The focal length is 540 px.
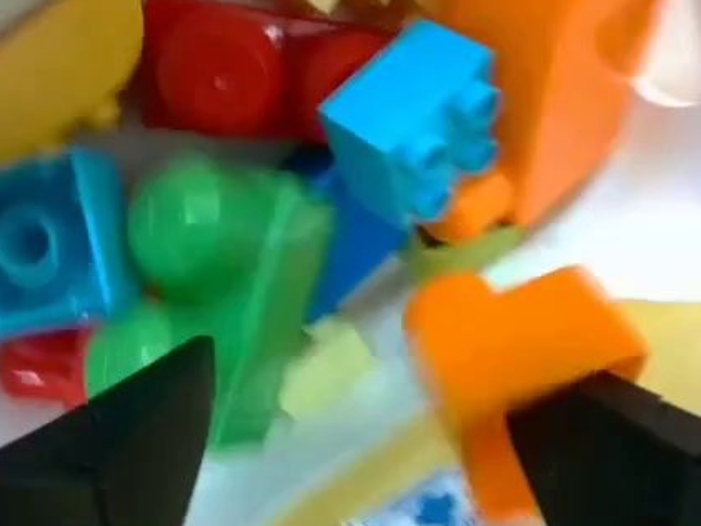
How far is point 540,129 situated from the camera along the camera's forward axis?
4.91 inches

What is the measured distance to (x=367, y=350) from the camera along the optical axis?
0.531 feet

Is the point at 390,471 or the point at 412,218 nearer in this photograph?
the point at 412,218

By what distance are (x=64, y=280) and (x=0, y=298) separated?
1.5 centimetres

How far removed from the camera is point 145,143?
130 mm

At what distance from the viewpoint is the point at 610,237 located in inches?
9.21

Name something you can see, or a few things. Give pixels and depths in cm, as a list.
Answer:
- orange block [513, 353]: 8.8 cm
- blue block [24, 257]: 10.2 cm
- green block [217, 273]: 11.0 cm
- yellow block [19, 80]: 10.3 cm

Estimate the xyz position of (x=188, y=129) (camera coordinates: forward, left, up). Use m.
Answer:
(0.118, 0.036, 0.030)

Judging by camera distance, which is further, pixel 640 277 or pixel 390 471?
pixel 640 277

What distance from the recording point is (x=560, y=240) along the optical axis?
0.22 meters

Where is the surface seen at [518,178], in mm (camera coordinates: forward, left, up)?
(135, -41, 21)

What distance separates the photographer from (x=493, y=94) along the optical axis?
4.48 inches

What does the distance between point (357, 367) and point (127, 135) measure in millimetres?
91

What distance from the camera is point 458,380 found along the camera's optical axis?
89 mm

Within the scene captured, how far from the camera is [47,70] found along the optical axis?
0.342 feet

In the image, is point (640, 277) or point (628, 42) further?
point (640, 277)

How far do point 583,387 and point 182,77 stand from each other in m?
0.10
